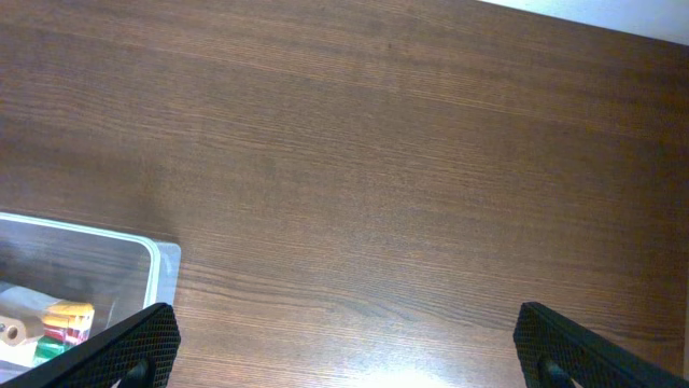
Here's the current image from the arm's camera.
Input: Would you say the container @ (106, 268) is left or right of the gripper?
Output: Left.
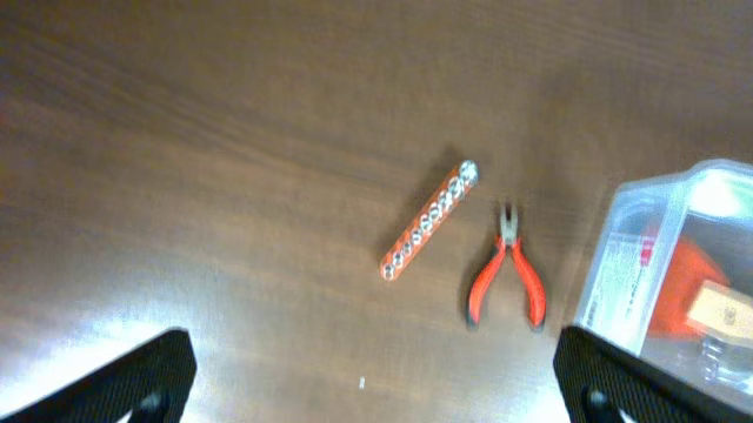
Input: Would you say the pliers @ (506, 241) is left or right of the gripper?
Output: Right.
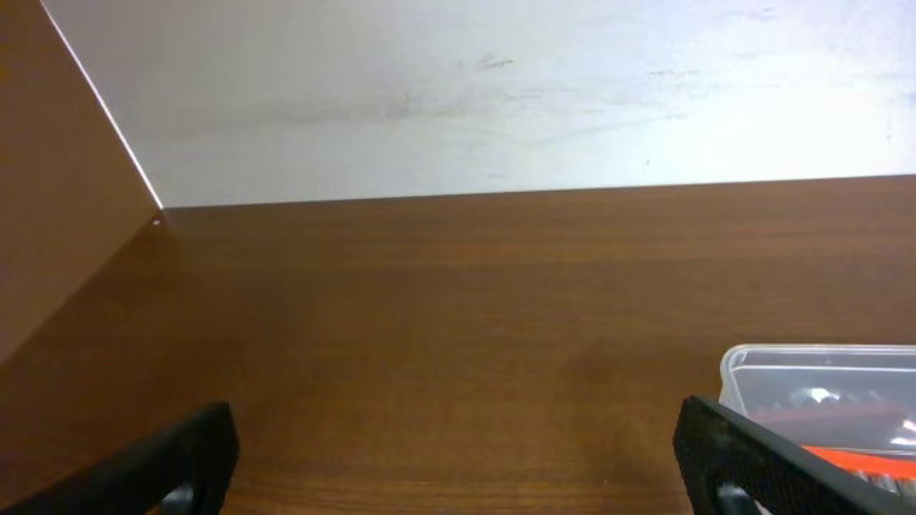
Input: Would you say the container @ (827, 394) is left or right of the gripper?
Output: Right.
